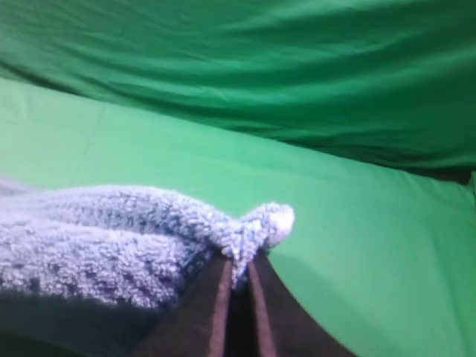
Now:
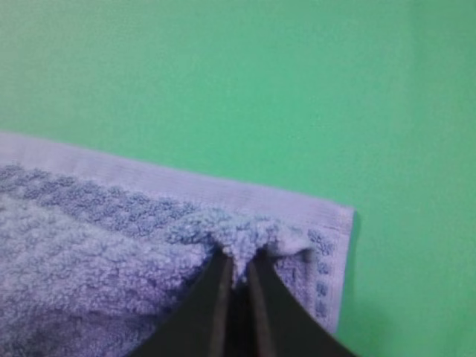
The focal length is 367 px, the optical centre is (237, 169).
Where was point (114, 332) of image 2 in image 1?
out of view
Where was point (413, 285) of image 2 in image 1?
out of view
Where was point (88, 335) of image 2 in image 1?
out of view
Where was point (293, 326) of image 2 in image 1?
on the gripper
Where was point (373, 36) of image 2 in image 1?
hidden
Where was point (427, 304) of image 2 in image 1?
out of view
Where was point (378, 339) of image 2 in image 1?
out of view
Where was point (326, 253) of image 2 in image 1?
out of view
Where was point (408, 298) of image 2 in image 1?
out of view
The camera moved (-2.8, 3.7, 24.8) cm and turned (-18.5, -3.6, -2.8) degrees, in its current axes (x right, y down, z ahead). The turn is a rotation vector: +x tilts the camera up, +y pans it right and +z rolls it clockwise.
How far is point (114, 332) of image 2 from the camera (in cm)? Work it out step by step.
In image 1: out of view, so can't triangulate
Depth by eye ≈ 13.9 cm
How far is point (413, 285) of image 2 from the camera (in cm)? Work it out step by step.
In image 1: out of view, so can't triangulate
Depth by eye ≈ 17.9 cm
